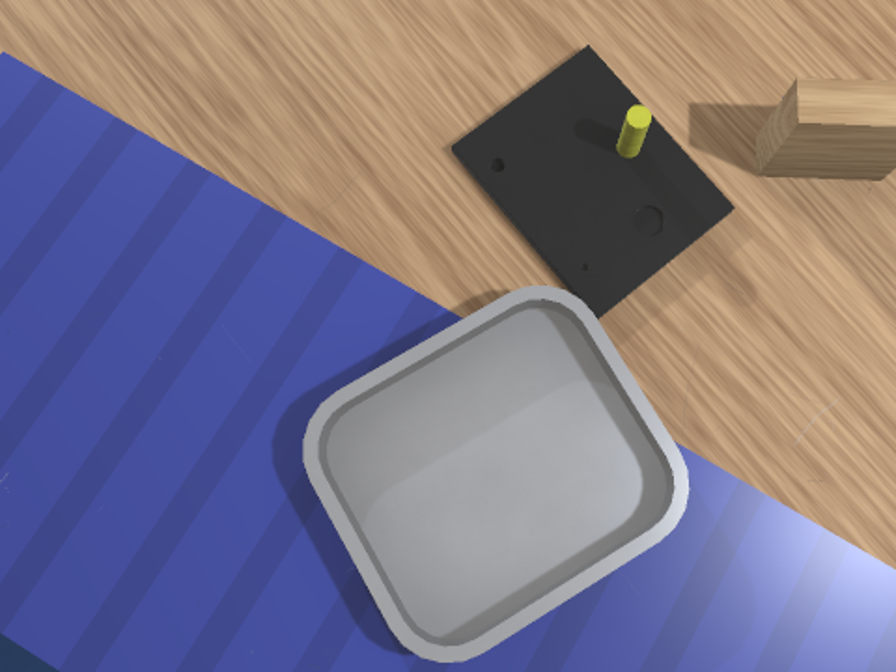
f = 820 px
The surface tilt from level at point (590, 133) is 0°.
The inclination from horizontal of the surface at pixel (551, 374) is 0°.
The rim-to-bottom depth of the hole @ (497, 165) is 5 millimetres.
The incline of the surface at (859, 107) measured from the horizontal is 0°.
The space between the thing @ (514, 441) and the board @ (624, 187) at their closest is 4 millimetres.
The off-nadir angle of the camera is 12°.
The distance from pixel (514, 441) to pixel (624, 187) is 149 millimetres.
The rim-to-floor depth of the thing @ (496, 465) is 20 millimetres.
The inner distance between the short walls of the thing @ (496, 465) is 146 millimetres.
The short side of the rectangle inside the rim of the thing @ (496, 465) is 127 millimetres.
